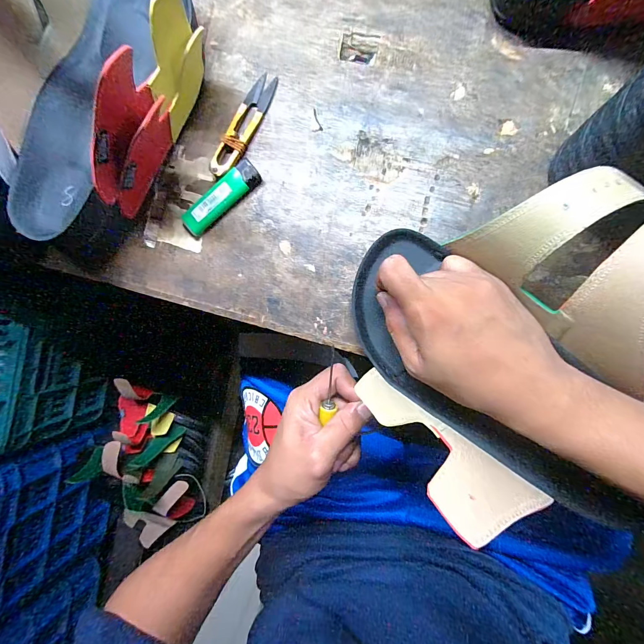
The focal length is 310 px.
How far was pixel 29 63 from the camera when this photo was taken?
9.67 inches

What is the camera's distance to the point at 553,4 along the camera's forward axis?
0.235 meters

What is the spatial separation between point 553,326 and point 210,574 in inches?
13.62

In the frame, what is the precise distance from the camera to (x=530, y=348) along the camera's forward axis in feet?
0.663

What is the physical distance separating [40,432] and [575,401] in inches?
34.28

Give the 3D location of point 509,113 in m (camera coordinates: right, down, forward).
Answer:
(0.152, -0.169, 0.255)

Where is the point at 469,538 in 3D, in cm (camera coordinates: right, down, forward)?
(8.4, 12.3, 17.9)

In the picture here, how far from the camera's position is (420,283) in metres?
0.208

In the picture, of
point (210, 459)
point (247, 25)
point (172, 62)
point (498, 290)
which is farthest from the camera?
point (210, 459)

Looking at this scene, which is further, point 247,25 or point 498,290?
point 247,25

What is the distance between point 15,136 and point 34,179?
32 millimetres

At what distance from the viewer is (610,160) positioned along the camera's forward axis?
0.188 metres

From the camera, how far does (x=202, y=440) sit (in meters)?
0.789

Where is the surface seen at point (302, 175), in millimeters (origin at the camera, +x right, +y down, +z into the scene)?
(-17, -131, 282)

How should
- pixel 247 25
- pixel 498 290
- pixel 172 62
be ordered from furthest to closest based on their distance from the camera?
pixel 247 25 > pixel 172 62 > pixel 498 290

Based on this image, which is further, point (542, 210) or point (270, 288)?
point (270, 288)

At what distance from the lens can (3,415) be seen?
1.851 feet

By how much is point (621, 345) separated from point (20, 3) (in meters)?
0.471

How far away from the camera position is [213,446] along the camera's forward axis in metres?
0.825

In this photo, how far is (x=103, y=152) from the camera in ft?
0.752

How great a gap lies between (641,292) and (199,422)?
820mm

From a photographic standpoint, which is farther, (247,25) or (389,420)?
(247,25)

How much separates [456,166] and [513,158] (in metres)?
0.044
